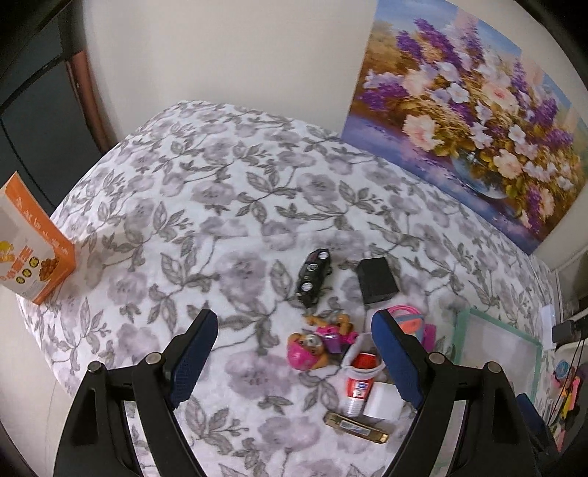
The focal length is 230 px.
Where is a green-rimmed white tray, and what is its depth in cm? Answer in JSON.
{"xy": [459, 330], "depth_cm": 24.2}
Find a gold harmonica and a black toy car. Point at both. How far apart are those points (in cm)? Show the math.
Gold harmonica: at (356, 428), depth ≈ 17.9 cm
Black toy car: at (314, 277), depth ≈ 25.0 cm
Offset in the image plane ≈ 16.5 cm
Depth offset = 25.0 - 17.9 = 7.1 cm
Total distance = √(offset in the image plane² + depth offset²) = √(16.5² + 7.1²) = 18.0 cm
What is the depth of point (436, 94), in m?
0.27
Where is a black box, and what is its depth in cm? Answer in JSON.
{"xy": [376, 280], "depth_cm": 25.8}
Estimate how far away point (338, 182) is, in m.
0.37
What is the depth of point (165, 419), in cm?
4.3
